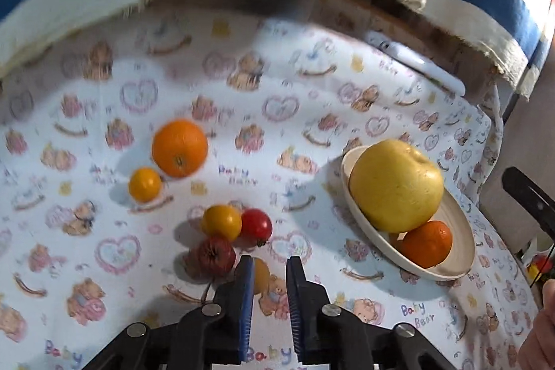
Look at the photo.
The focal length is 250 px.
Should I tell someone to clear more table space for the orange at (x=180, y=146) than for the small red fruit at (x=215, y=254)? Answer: yes
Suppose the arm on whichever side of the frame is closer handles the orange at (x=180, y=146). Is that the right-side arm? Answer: no
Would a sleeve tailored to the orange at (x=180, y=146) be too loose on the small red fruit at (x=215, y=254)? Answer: yes
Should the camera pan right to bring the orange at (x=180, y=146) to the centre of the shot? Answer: no
